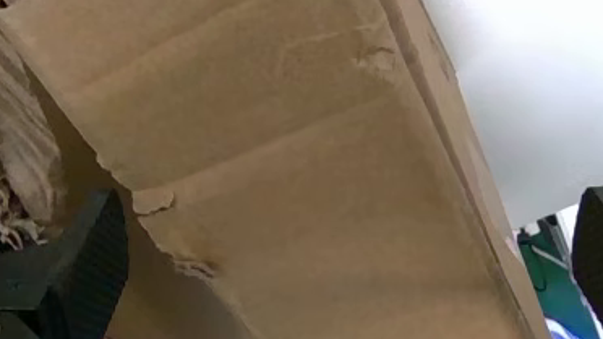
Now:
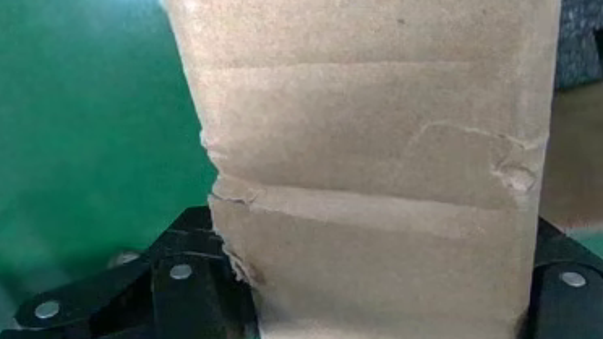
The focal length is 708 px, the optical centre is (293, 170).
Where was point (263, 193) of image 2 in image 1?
moved
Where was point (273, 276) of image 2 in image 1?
moved
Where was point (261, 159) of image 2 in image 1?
moved
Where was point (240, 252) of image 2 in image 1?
moved
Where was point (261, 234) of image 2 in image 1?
moved
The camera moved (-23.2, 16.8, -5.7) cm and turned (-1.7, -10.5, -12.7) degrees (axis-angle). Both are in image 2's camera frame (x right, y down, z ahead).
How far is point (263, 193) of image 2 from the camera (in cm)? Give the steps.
In image 1: it moved, so can't triangulate
Depth: about 12.2 cm
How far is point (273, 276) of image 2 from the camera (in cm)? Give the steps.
In image 1: it moved, so can't triangulate
Depth: about 13.0 cm
